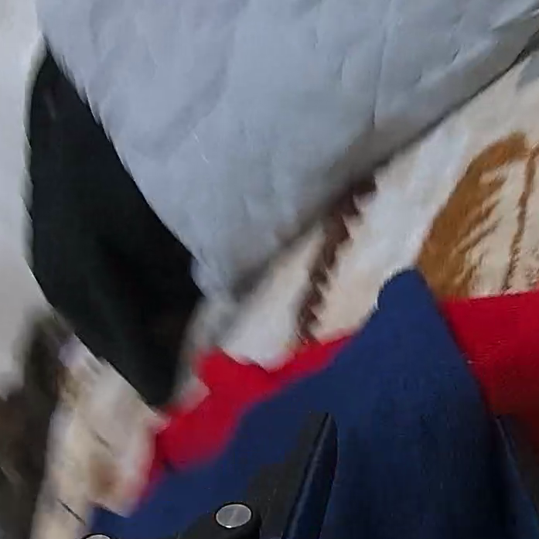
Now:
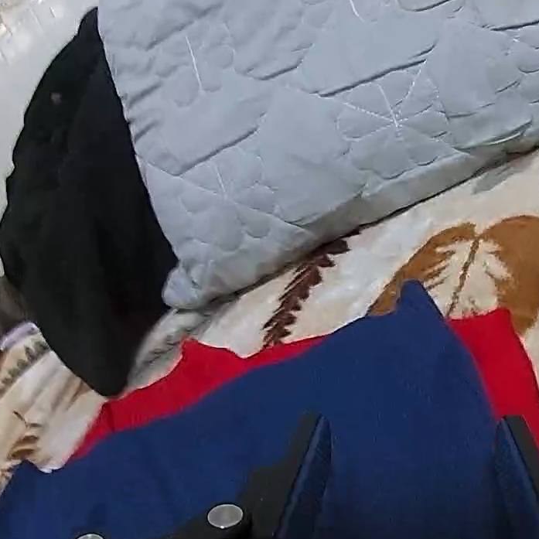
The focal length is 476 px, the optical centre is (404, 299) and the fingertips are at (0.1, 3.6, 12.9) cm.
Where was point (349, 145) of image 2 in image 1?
[341, 64]
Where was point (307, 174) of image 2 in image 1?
[299, 112]
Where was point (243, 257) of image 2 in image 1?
[255, 226]
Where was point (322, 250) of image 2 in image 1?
[349, 195]
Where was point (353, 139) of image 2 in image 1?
[344, 55]
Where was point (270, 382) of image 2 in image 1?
[297, 396]
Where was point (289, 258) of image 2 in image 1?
[311, 213]
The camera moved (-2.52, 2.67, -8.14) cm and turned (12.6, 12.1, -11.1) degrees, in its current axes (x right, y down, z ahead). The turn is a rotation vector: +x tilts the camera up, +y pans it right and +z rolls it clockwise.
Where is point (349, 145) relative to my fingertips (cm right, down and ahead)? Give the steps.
In image 1: (341, 64)
Lens distortion: large, but it mostly cancels out here
Without the rotation = (341, 64) rotated by (-12.6, -12.1, 11.1) degrees = (280, 160)
Parallax in x = 280 - 349 = -69 px
Pixels from centre = 280 - 404 = -124 px
Depth = (focal length * move right - pixels from centre * move ahead) / parallax = (476 * (-2.52) - (-124) * (-8.14)) / (-69) = (-1199.52 - 1009.36) / (-69) = -2208.88 / (-69) = 32.0 cm
Right of the camera ~ -3.8 cm
Down from the camera ~ -10.8 cm
Offset = (right, down, depth) - fingertips = (-3.8, -10.8, 32.0) - (0.1, 3.6, 12.9) = (-3.9, -14.4, 19.1) cm
Is that point where the fingertips would close? no
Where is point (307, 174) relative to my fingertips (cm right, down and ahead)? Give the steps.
In image 1: (299, 112)
Lens distortion: large, but it mostly cancels out here
Without the rotation = (299, 112) rotated by (-12.6, -12.1, 11.1) degrees = (227, 191)
Parallax in x = 227 - 307 = -80 px
Pixels from centre = 227 - 404 = -177 px
Depth = (focal length * move right - pixels from centre * move ahead) / parallax = (476 * (-2.52) - (-177) * (-8.14)) / (-80) = (-1199.52 - 1440.78) / (-80) = -2640.3 / (-80) = 33.0 cm
Right of the camera ~ -7.0 cm
Down from the camera ~ -9.0 cm
Offset = (right, down, depth) - fingertips = (-7.0, -9.0, 33.0) - (0.1, 3.6, 12.9) = (-7.1, -12.6, 20.1) cm
Is that point where the fingertips would close? no
